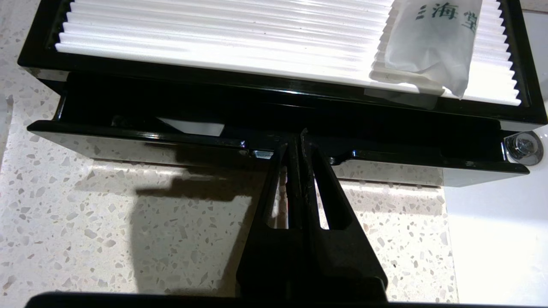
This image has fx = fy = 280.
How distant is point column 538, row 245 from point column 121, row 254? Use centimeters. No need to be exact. 43
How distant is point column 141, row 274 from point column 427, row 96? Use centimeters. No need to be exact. 16
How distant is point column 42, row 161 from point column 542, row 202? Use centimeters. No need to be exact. 51
